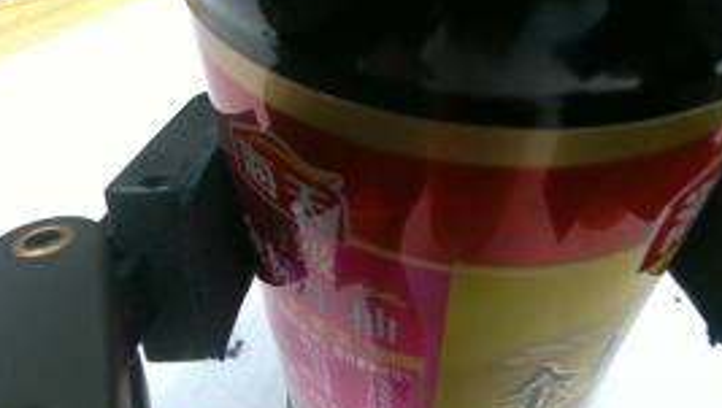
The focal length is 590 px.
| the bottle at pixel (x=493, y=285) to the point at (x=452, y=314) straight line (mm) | 7 |
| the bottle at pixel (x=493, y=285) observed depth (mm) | 67 |
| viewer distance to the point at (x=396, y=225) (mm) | 63 |
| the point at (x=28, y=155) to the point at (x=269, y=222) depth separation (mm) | 195 |
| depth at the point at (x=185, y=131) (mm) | 94 |
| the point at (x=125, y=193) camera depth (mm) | 79 |
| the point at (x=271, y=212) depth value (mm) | 74 |
